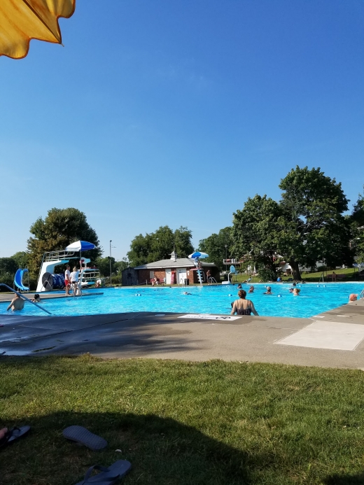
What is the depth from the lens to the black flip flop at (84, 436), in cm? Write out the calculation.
Opposite edges: (65, 428), (106, 446)
Real span parallel to the image plane ≈ 37.9 cm
Apparent span = √((106 - 65)² + (446 - 428)²) = 45 px
Focal length ≈ 350 px
Distance from the camera = focal length · real span / apparent span = 350 · 37.9 / 45 = 294.8 cm
